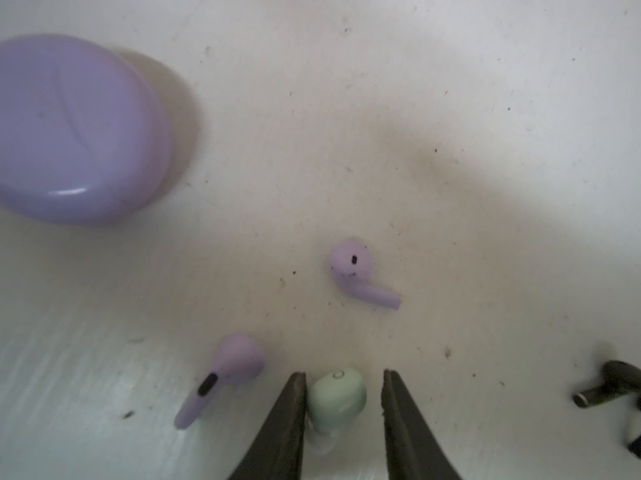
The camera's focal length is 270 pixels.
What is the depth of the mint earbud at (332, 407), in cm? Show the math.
True span ≈ 1.7 cm
Edges: (308, 389), (351, 422)
Apparent span = √((351 − 308)² + (422 − 389)²) = 54 px
Distance from the camera = focal length × true span / apparent span = 270 × 1.7 / 54 = 8.5 cm
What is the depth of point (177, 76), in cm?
9.4
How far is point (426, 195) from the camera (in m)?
0.12
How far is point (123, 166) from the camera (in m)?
0.07
